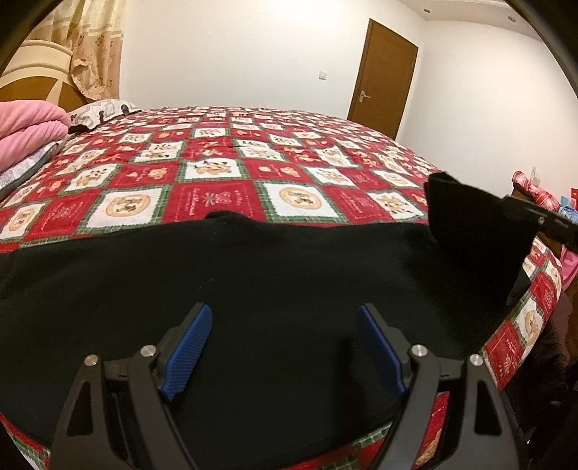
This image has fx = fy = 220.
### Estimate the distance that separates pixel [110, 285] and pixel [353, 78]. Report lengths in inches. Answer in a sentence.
The Euclidean distance from pixel [110, 285] to pixel [353, 78] measures 114 inches.

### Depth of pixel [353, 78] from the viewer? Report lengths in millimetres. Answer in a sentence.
Looking through the camera, pixel [353, 78] is about 1962 millimetres away.

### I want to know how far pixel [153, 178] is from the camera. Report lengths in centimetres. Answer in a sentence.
Pixel [153, 178] appears at a camera distance of 24 centimetres.

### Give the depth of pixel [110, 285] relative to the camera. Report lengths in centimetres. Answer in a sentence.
From the lens, pixel [110, 285] is about 10 centimetres away.

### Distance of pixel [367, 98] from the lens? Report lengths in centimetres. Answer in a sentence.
Pixel [367, 98] sits 215 centimetres from the camera.

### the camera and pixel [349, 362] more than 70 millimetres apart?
Yep.

